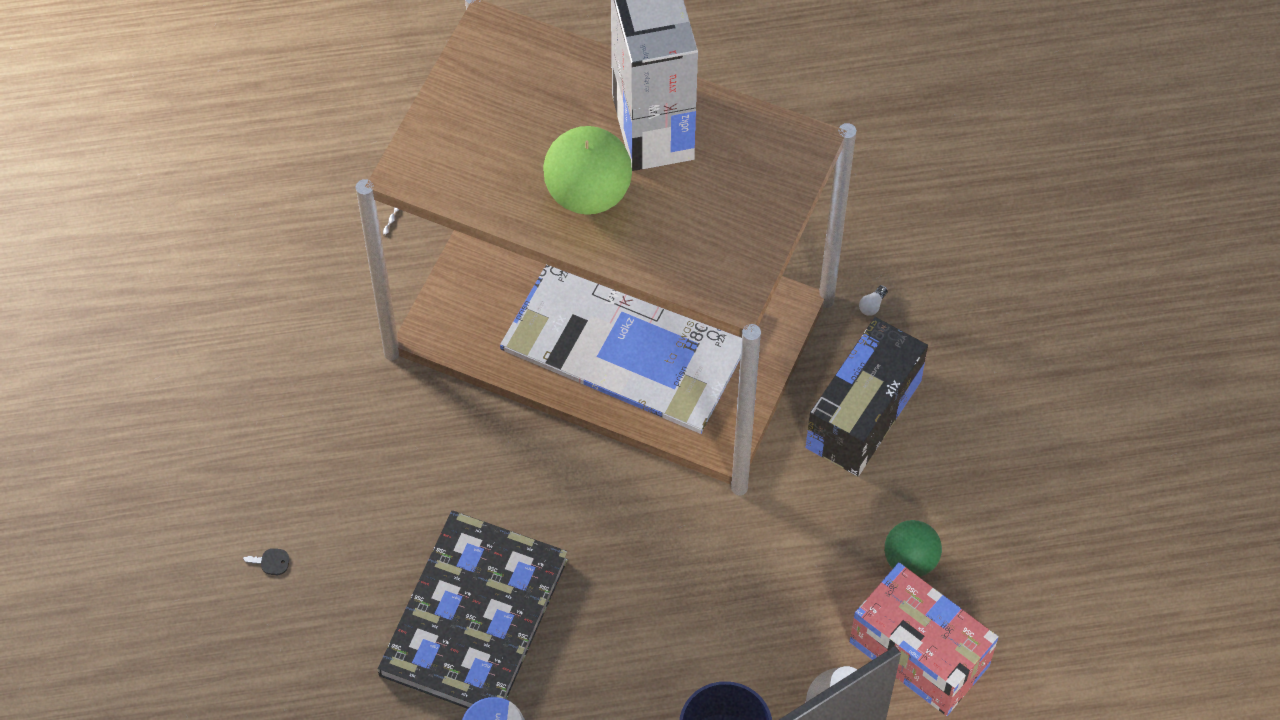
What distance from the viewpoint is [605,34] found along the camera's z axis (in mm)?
2958

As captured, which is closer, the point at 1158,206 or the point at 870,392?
the point at 870,392

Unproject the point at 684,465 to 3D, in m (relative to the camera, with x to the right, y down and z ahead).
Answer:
(0.045, 0.107, 2.695)

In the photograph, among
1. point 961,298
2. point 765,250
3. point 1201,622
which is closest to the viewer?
point 765,250

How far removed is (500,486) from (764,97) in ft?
1.81

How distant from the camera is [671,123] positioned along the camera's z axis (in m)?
2.43

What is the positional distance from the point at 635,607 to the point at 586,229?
403 mm

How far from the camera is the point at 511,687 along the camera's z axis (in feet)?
8.46

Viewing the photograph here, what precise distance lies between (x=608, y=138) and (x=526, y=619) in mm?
493

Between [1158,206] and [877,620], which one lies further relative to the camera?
[1158,206]

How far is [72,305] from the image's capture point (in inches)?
109.75

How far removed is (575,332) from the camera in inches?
107.93

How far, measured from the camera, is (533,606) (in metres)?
2.60

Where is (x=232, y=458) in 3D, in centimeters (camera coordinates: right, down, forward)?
(-41.5, 10.0, 270.1)

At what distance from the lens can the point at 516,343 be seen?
2735 millimetres

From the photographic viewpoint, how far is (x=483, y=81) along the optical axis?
99.93 inches

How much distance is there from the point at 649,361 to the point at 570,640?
1.015 ft
